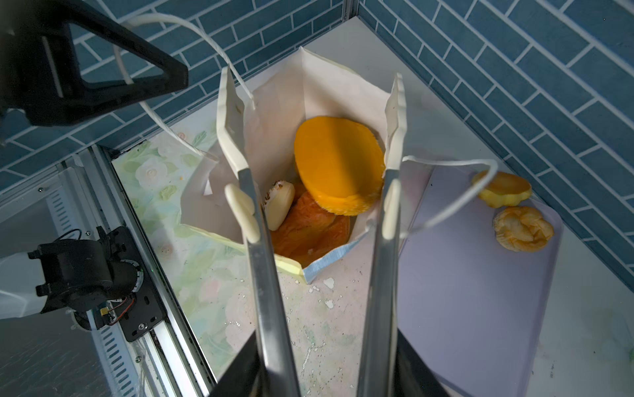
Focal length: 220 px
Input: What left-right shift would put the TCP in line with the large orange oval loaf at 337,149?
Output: 2.0 centimetres right
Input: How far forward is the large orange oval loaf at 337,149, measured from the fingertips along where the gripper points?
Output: approximately 18.0 centimetres
